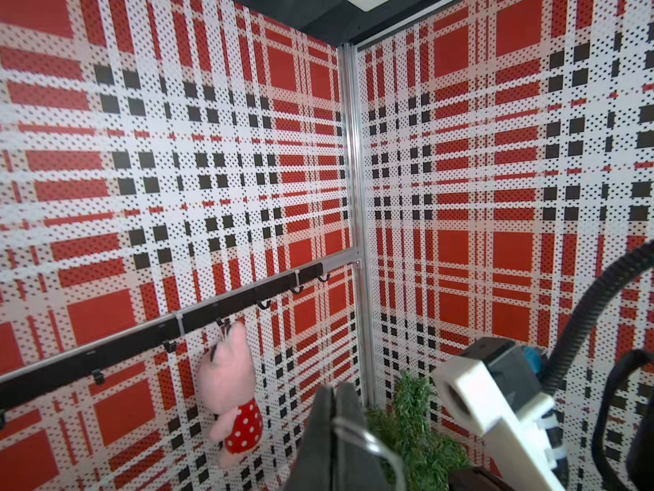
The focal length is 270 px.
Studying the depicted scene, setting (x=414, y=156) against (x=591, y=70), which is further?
(x=414, y=156)

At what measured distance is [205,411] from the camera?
527 mm

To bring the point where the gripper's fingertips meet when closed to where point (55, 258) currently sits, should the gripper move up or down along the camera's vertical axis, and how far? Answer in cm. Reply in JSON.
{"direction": "up", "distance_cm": 3.4}

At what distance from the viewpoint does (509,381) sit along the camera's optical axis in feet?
0.484

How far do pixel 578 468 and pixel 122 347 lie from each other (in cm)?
83.7

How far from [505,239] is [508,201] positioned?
0.070 meters

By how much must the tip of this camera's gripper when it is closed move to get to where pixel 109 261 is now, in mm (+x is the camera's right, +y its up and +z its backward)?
(-303, 29, -294)

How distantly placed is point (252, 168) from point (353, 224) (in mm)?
327

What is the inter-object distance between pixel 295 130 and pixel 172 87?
0.248 m

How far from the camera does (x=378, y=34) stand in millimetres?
633

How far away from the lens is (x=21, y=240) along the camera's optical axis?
32.8 cm

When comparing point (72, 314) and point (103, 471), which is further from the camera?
point (103, 471)

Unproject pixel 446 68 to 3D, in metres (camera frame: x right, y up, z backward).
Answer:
(0.246, 0.340, -0.555)

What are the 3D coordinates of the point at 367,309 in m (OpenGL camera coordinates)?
(0.121, -0.174, -0.810)

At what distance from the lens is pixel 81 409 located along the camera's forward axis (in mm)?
389

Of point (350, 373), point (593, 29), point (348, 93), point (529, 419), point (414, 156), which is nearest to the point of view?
point (529, 419)

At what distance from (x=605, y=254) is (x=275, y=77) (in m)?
0.668

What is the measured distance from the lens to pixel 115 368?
0.412 meters

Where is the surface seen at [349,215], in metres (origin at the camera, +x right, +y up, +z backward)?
(0.063, 0.077, -0.761)

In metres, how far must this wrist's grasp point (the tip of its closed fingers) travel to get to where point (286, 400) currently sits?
0.656

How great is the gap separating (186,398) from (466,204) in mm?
646

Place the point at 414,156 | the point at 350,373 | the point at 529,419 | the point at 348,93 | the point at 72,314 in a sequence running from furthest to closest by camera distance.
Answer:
the point at 350,373, the point at 348,93, the point at 414,156, the point at 72,314, the point at 529,419

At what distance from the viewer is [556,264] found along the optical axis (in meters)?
0.497

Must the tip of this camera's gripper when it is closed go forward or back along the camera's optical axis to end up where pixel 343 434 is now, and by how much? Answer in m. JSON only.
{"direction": "back", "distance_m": 0.025}

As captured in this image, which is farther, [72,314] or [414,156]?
[414,156]

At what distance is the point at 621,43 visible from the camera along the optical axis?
1.281 ft

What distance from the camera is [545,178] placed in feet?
1.583
